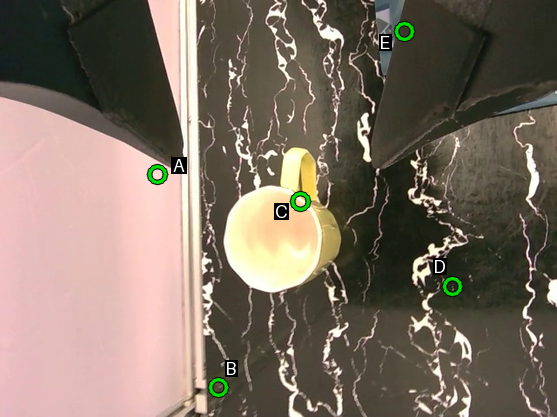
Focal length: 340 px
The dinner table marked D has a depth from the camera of 317 millimeters.
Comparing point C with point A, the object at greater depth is point A.
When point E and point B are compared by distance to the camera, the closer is point E.
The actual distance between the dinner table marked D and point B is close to 284 millimeters.
